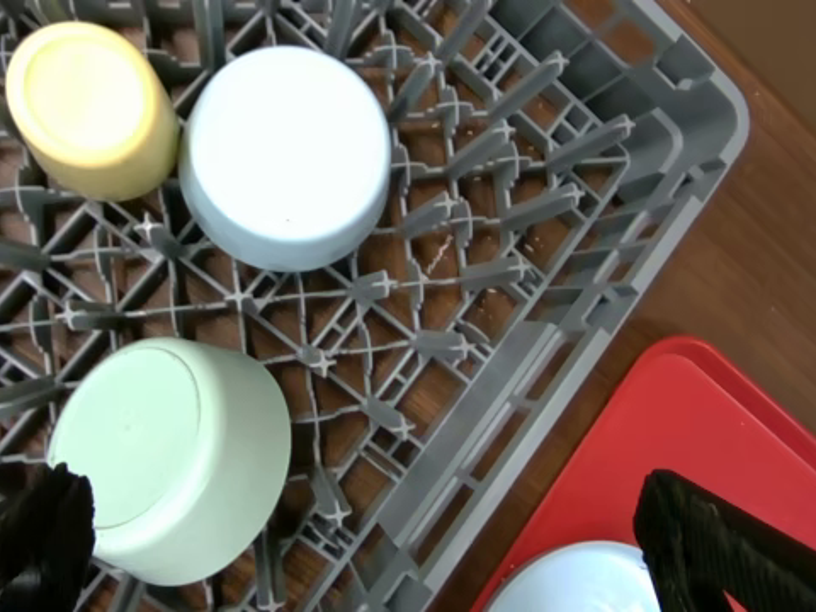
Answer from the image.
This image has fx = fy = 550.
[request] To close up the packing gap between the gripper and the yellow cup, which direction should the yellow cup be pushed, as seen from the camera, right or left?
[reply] Right
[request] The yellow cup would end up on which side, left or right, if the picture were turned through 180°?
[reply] Right
